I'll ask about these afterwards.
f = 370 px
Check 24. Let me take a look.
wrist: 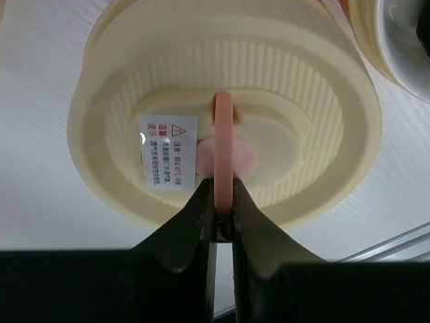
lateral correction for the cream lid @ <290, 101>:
right
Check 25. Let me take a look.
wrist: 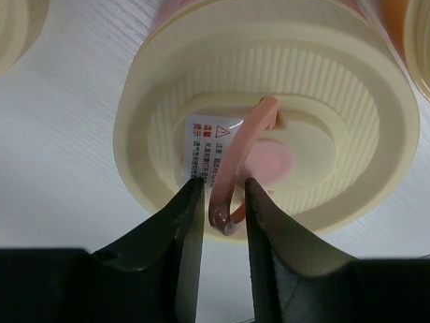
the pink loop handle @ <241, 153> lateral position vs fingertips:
right: 7 millimetres
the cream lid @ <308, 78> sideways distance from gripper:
right: 28 millimetres
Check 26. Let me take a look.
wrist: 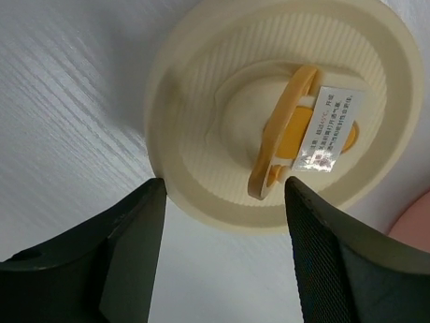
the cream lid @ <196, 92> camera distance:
135 millimetres
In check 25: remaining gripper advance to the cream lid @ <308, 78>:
12 millimetres
